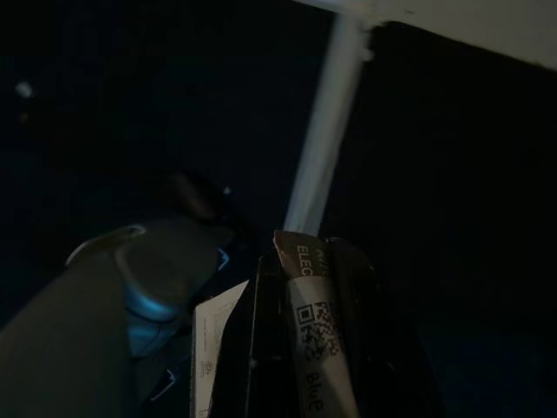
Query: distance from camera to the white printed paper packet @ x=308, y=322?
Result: Roughly 77 mm.
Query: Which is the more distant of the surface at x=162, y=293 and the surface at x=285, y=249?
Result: The surface at x=162, y=293.
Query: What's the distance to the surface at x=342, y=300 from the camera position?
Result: Roughly 79 mm.
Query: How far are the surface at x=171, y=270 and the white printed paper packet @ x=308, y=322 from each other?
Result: Roughly 247 mm.
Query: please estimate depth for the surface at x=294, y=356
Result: Roughly 74 mm.
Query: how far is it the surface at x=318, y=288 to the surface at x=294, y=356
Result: Roughly 17 mm.
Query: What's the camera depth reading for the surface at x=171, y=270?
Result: Roughly 301 mm.
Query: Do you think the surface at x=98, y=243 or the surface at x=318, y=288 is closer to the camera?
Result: The surface at x=318, y=288.
